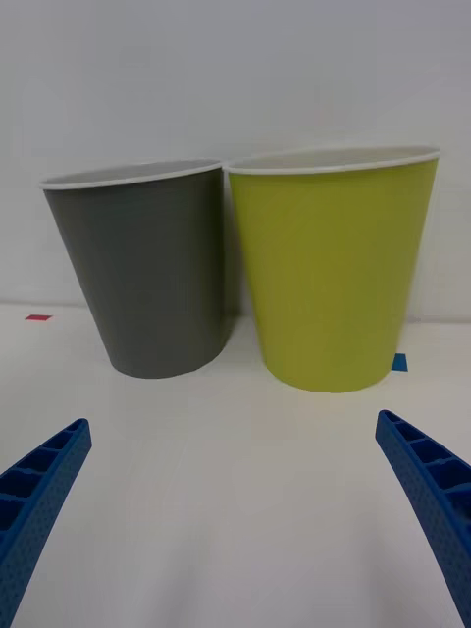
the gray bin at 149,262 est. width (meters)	0.16
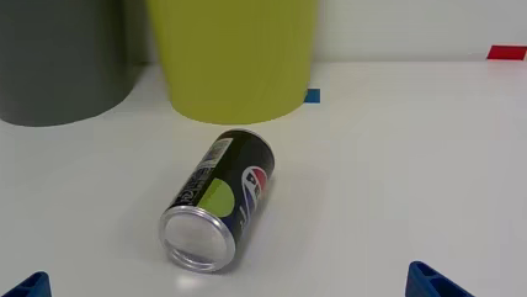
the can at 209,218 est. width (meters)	0.05
